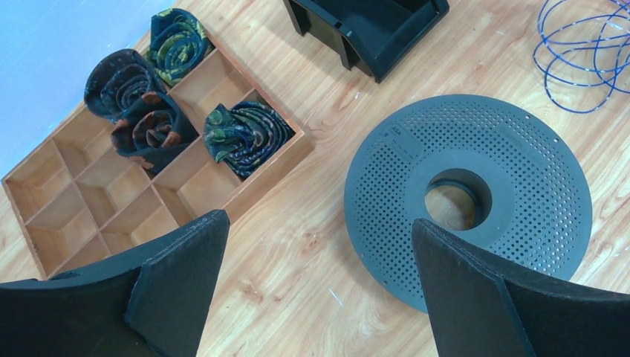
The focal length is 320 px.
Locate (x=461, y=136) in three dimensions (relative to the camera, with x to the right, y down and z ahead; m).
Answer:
(0.127, -0.041, 0.287)

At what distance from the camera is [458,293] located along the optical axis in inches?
3.84

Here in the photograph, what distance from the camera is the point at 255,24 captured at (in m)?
0.46

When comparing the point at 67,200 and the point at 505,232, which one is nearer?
the point at 505,232

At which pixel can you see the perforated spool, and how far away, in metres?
(520,171), 0.269 metres

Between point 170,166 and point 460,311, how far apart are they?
0.36m

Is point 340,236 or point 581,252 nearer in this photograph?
point 581,252

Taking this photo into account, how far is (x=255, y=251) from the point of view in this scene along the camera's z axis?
1.231 feet

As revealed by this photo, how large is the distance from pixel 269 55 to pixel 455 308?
419mm

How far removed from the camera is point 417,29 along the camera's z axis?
1.183 ft

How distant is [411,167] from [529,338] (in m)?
0.23

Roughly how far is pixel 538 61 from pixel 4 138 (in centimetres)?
72.2

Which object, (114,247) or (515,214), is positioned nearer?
(515,214)

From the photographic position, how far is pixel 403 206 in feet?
0.93

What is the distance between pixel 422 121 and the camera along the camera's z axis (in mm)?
301

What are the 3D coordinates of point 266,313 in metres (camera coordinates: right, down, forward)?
(-0.060, 0.146, 0.354)

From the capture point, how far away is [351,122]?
389 millimetres

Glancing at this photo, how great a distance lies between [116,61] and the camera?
403 mm
